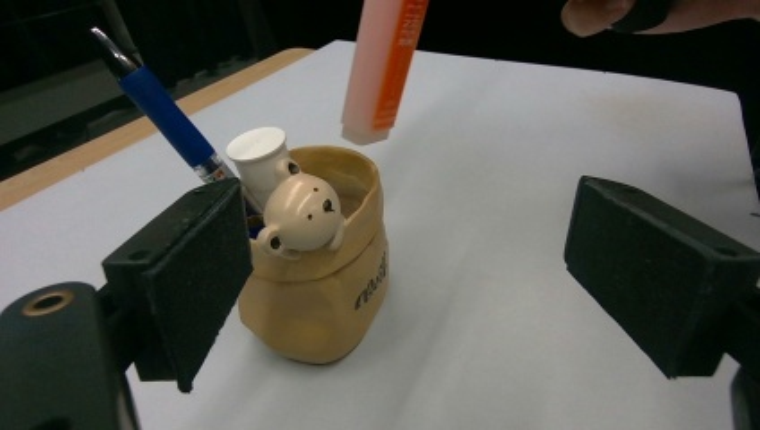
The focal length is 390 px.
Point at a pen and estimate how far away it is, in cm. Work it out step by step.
Position in the image: (140, 85)
Edges: (147, 116), (169, 97)
Size in the image = √((169 − 147)² + (116 − 97)²) = 29 px
True size ≈ 1.0 cm
Distance from the camera = focal length × true size ÷ size in the image = 390 × 1.0 ÷ 29 = 13.4 cm
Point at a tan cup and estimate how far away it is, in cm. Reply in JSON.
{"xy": [309, 300], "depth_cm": 16.3}
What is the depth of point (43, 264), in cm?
26.0
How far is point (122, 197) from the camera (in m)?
0.312
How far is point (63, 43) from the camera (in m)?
1.657
